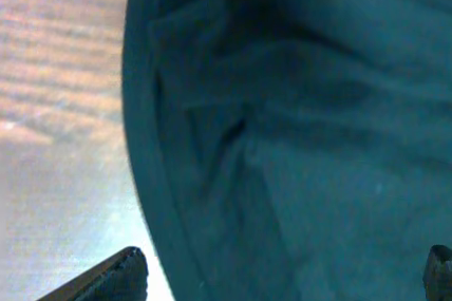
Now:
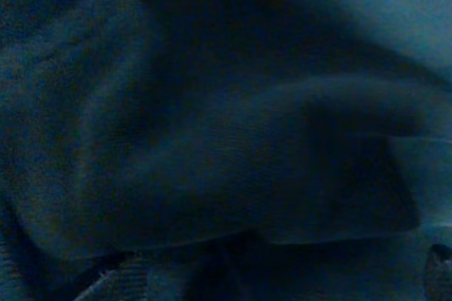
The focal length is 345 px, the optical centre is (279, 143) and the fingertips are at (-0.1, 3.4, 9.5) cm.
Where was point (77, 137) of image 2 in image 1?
[196, 49]
